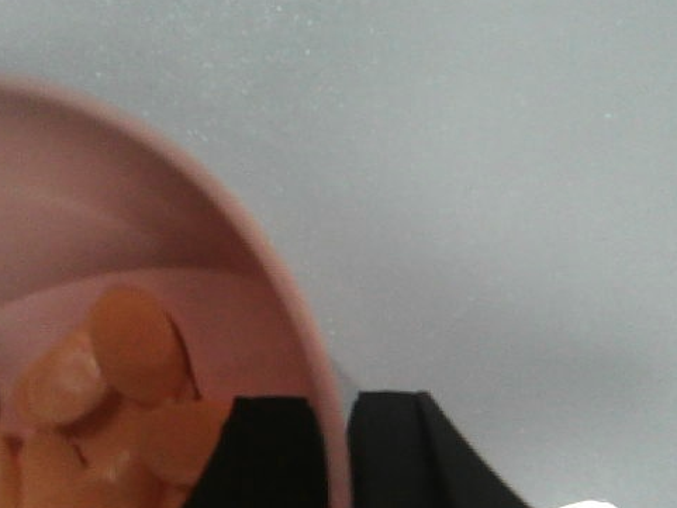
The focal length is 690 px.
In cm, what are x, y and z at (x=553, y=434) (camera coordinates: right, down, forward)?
(4.7, 4.0, 15.4)

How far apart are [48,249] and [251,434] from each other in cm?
7.6

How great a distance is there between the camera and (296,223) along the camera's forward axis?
0.526 ft

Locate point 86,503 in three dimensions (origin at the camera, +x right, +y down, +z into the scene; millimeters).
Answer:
(-55, 54, 150)

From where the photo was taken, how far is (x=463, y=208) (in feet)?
0.520

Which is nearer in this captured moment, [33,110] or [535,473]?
[33,110]

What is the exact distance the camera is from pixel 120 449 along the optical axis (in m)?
0.154

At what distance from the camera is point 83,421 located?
156 millimetres

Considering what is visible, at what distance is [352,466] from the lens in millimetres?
94

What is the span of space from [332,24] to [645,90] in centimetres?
7.2

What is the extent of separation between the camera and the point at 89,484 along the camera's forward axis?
15.1 cm

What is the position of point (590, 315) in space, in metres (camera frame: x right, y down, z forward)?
(0.055, 0.014, 0.155)

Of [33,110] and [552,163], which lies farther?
[552,163]

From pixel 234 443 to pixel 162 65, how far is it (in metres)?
0.102

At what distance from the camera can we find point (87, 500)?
15.0 cm

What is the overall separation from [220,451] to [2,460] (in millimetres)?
82

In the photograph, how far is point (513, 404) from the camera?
0.155m

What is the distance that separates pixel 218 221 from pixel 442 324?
0.055m

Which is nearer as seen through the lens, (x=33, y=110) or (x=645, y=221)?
(x=33, y=110)

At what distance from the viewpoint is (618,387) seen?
154 mm

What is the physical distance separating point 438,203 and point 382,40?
4.0cm
